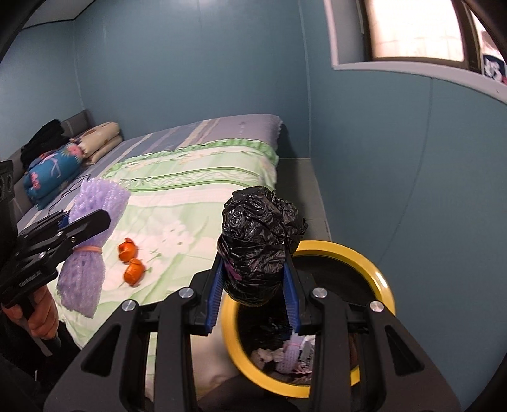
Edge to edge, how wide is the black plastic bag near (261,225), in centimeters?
about 3.8 centimeters
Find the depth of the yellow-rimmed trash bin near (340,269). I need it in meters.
about 0.327 meters
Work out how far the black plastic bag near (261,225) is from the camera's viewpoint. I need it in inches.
about 4.2 inches
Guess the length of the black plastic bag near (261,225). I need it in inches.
about 2.7 inches
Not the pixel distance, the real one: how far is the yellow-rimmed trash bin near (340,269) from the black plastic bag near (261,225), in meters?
about 0.293 meters
